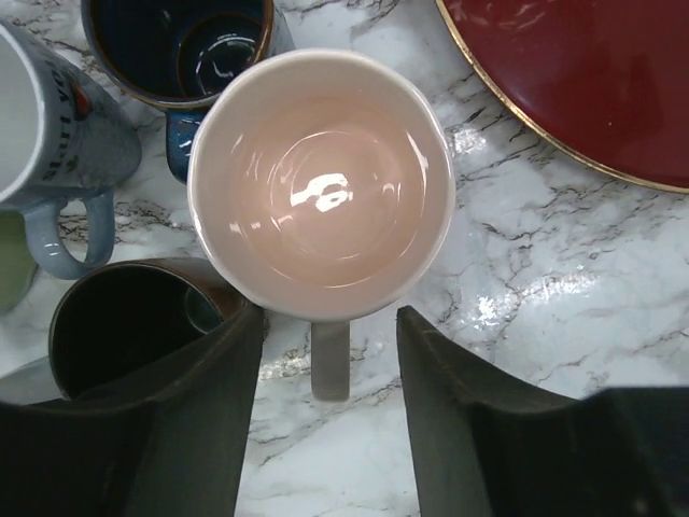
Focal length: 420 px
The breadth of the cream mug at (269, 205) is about 0.085 meters.
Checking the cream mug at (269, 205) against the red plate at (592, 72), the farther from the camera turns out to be the red plate.
